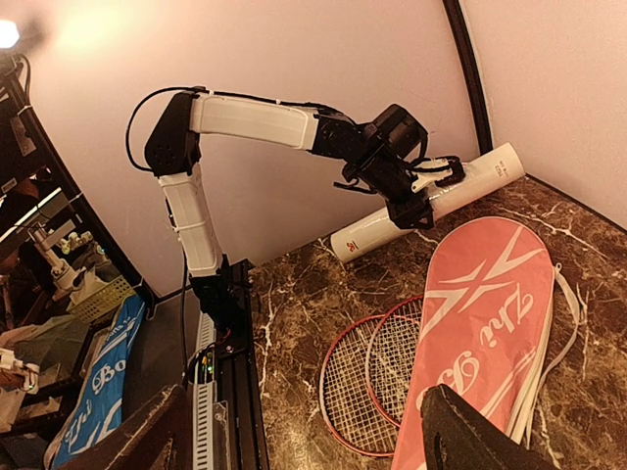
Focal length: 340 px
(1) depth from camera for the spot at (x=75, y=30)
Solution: 20 inches
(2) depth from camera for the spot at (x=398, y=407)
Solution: 15 inches
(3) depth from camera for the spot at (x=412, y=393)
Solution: 15 inches
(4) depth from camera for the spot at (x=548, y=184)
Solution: 25 inches
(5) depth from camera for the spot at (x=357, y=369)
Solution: 19 inches
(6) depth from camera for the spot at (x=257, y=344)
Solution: 23 inches
